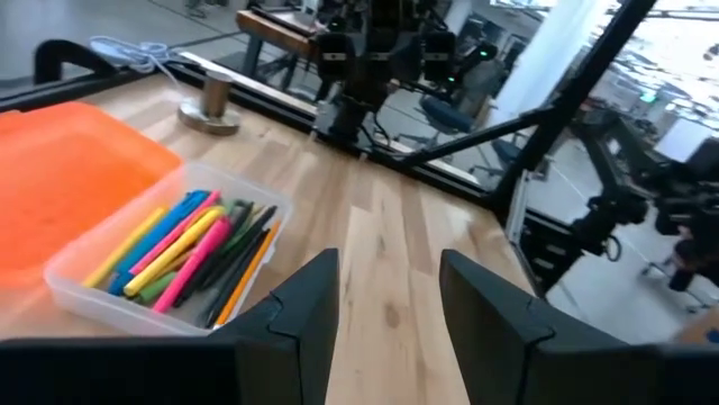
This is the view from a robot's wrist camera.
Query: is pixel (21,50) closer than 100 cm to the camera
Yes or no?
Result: No.
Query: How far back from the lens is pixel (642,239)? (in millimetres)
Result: Roughly 3779 mm.
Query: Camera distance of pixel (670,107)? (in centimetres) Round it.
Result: Roughly 403 cm.
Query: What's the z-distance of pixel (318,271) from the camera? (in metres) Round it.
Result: Roughly 0.09 m.
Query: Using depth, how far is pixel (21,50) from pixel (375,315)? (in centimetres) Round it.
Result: Roughly 321 cm.
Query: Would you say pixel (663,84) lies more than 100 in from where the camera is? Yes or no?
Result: Yes.
